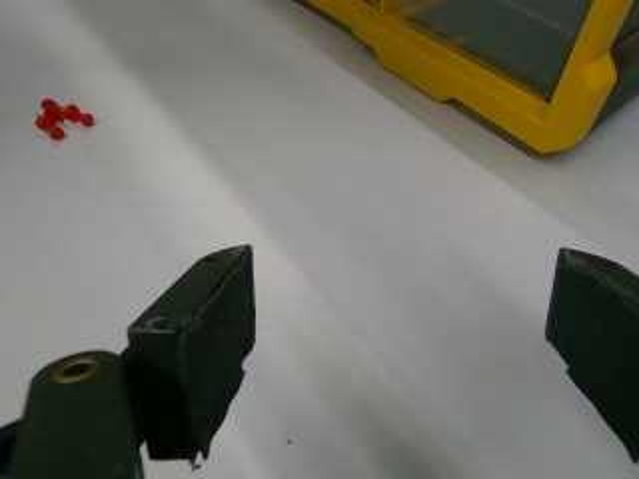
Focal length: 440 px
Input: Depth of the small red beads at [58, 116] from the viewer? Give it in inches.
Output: Somewhere near 10.0 inches.
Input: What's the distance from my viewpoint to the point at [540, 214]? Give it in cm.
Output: Roughly 19.2 centimeters.
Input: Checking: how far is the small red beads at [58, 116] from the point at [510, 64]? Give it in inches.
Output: About 9.6 inches apart.
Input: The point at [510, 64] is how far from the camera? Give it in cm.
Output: 20.8 centimeters, roughly.
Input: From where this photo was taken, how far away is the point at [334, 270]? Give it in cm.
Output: About 18.3 centimeters from the camera.
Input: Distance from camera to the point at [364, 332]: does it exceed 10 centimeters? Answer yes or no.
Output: yes
